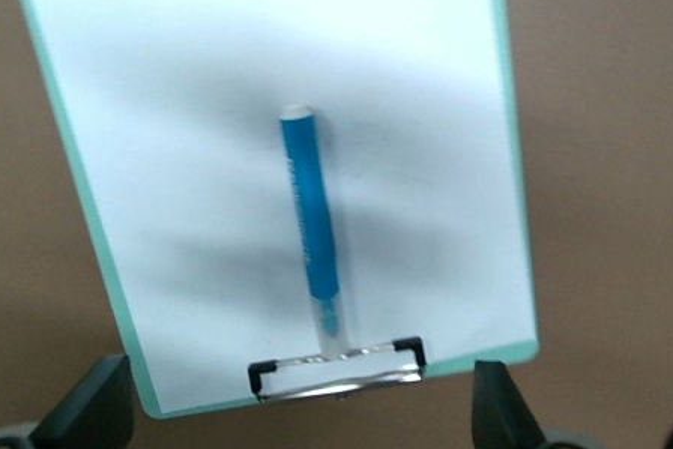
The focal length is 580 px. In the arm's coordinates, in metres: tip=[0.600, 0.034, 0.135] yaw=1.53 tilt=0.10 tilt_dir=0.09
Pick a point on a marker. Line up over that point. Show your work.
Marker: pixel (310, 222)
Spot straight below the gripper: (317, 229)
Gap right in the image ≈ -0.003 m
Gap up in the image ≈ 0.003 m
Image right, in the arm's axes = (cos(yaw), sin(yaw)) = (cos(1.53), sin(1.53)) = (0.041, 0.999)
Image up, in the arm's axes = (-sin(yaw), cos(yaw)) = (-0.999, 0.041)
Move = gap right · image right + gap up · image up = -0.003 · (0.041, 0.999) + 0.003 · (-0.999, 0.041) = (-0.003, -0.003) m
Goal = tip + move = (0.600, 0.034) + (-0.003, -0.003) = (0.597, 0.031) m
Distance to move = √((-0.003)² + (-0.003)²) = 0.004 m
Already lined up (within 0.02 m)? 0.004 < 0.02, so yes
